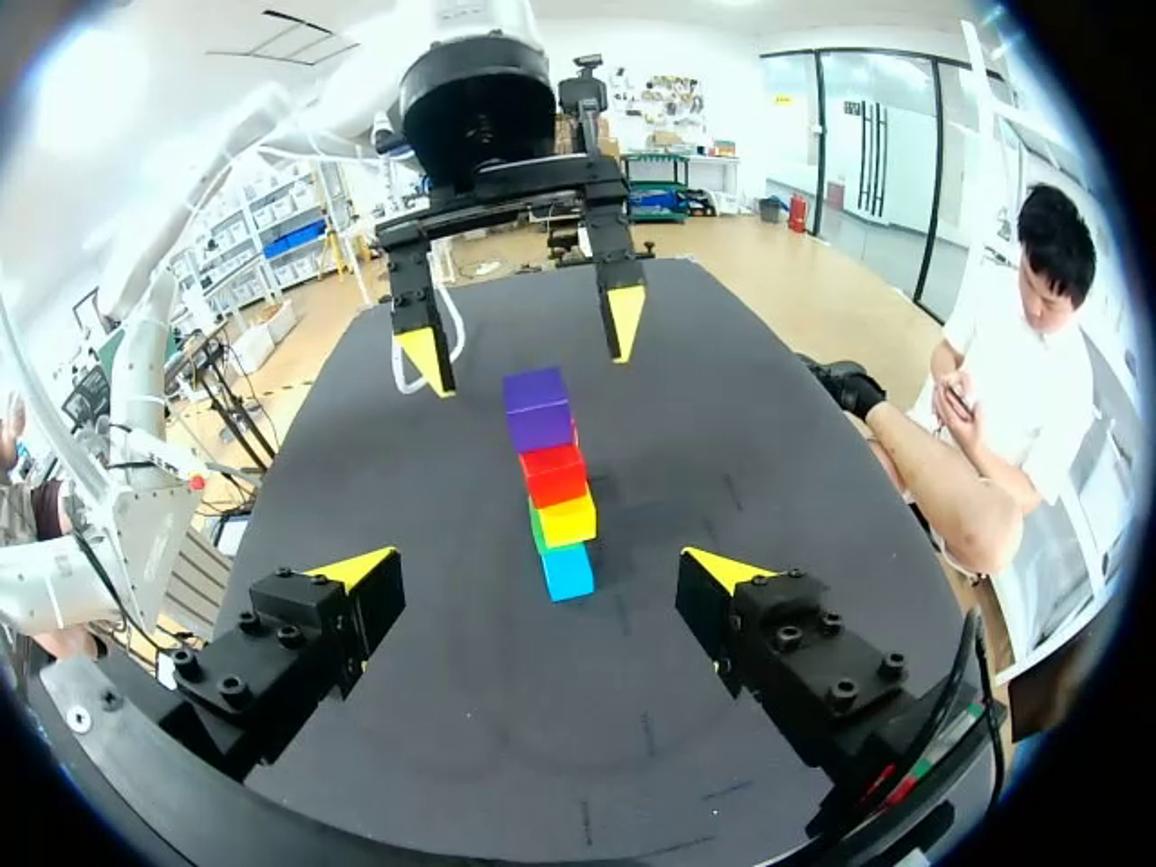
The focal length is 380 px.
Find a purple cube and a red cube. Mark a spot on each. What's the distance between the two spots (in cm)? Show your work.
Purple cube: at (539, 423), depth ≈ 18.2 cm
Red cube: at (555, 470), depth ≈ 18.7 cm
Difference across the image ≈ 2.4 cm
Depth difference = 18.7 − 18.2 = 0.5 cm
Distance = √(difference across the image² + depth difference²) = √(2.4² + 0.5²) = 2.5 cm
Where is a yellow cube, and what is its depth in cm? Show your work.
Position in the image: (568, 522)
Edges: (542, 528), (595, 511)
Span in pixels = √((595 − 542)² + (528 − 511)²) = 56 px
Physical span ≈ 3.0 cm
Depth = focal length × physical span / span in pixels = 380 × 3.0 / 56 = 20.4 cm
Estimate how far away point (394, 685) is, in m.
0.203
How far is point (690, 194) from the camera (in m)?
3.780
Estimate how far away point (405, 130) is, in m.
0.116
